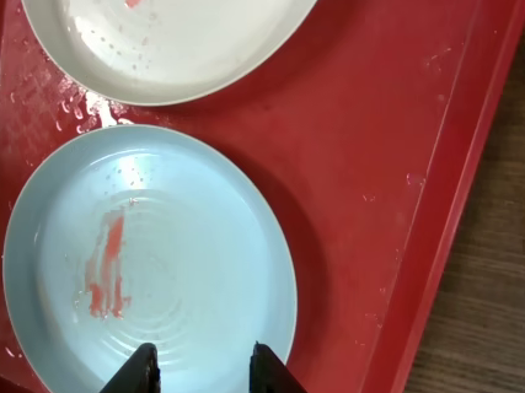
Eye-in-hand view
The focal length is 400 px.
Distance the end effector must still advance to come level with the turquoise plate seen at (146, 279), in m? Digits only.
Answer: 0.133
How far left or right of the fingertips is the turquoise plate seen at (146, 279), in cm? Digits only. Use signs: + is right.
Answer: -3.6
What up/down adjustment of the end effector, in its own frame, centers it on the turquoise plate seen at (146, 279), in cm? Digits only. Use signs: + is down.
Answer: 6.5
